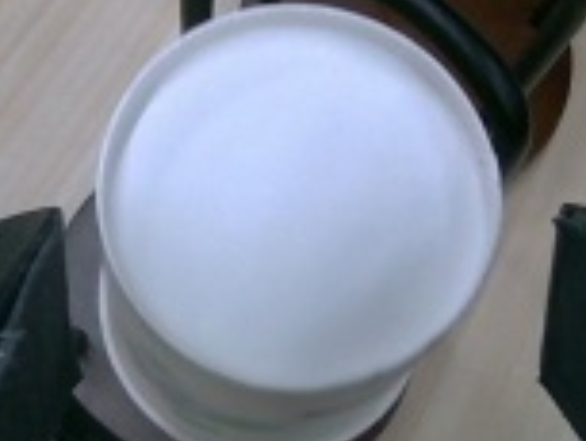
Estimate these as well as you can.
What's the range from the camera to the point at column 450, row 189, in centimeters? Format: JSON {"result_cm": 12.2}
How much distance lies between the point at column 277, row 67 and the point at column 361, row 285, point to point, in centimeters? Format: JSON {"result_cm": 3.5}
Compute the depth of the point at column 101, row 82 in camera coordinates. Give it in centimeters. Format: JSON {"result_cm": 26.2}
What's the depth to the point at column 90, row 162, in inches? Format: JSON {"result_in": 10.0}
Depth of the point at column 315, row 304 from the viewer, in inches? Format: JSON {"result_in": 4.6}
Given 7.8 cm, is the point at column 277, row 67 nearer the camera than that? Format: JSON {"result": false}
